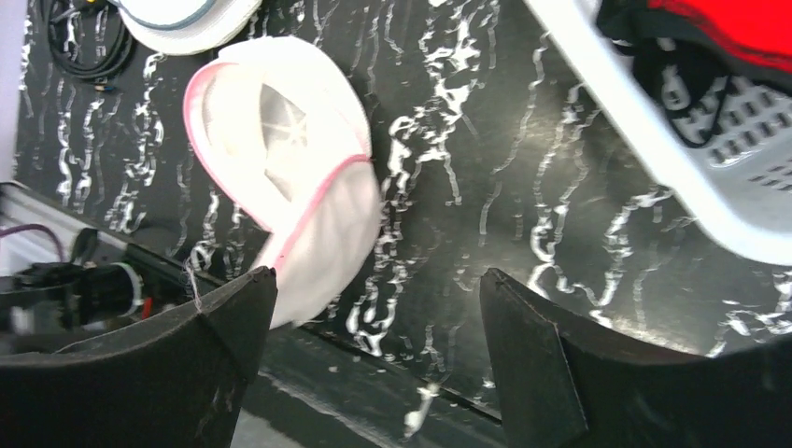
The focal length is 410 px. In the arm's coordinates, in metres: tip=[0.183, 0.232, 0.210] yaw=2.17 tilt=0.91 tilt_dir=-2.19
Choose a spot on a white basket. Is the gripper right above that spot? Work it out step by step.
White basket: pixel (727, 177)
Going straight down, the gripper lands at: (482, 241)
Gap right in the image ~ 0.159 m
Gap up in the image ~ 0.045 m
Image right, in the arm's axes = (cos(yaw), sin(yaw)) = (cos(2.17), sin(2.17)) = (-0.564, 0.826)
Image up, in the arm's axes = (-sin(yaw), cos(yaw)) = (-0.826, -0.564)
Move = gap right * image right + gap up * image up = 0.159 * (-0.564, 0.826) + 0.045 * (-0.826, -0.564) = (-0.127, 0.106) m
Target = tip + move = (0.183, 0.232) + (-0.127, 0.106) = (0.056, 0.338) m
Distance to move = sqrt((-0.127)**2 + 0.106**2) = 0.165 m
Lined up (within 0.02 m)? 0.165 >= 0.02, so no
